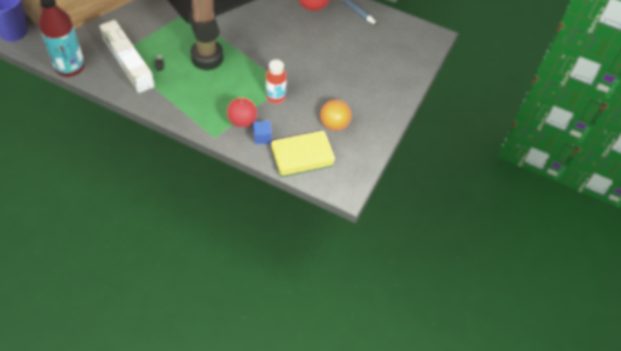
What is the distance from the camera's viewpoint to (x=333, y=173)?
1412 millimetres

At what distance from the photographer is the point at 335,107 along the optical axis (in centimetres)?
143.4

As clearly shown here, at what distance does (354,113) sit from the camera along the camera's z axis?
4.941 feet

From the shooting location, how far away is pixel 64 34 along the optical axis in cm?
142.7

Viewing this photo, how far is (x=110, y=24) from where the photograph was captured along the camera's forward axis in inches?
61.35

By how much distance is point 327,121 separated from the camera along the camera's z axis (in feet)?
4.72

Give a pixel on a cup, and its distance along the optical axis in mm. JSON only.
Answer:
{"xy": [8, 20], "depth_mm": 1512}

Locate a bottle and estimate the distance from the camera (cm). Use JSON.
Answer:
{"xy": [275, 82], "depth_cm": 145.5}

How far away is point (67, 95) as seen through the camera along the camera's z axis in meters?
2.69

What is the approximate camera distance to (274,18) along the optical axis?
1.66 meters
